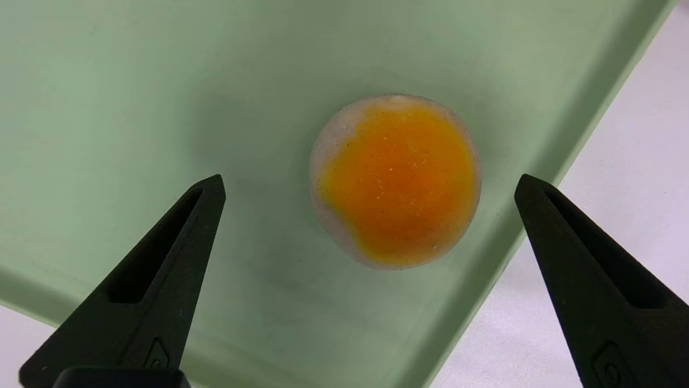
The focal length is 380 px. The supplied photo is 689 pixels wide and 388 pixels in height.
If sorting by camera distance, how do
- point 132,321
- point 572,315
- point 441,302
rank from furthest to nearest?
1. point 441,302
2. point 572,315
3. point 132,321

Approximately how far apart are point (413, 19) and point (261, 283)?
0.126 meters

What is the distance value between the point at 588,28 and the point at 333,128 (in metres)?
0.106

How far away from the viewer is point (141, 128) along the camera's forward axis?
157 mm

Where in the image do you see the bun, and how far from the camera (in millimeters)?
(394, 180), 122 millimeters

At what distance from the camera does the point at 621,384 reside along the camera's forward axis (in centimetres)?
7.1

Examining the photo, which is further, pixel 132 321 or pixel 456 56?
pixel 456 56

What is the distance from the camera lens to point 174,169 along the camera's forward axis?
16.0cm

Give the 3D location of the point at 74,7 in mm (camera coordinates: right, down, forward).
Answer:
(-105, -73, 147)

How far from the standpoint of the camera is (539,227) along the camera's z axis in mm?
105

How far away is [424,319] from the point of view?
173mm

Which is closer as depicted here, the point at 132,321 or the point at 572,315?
the point at 132,321

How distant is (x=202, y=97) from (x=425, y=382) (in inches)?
6.16

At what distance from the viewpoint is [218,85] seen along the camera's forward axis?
0.153 metres

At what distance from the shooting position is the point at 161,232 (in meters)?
0.089

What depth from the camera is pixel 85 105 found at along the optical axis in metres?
0.155

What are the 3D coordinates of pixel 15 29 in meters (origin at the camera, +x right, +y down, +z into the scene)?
(-0.130, -0.065, 0.149)

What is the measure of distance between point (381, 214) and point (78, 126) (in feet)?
0.434
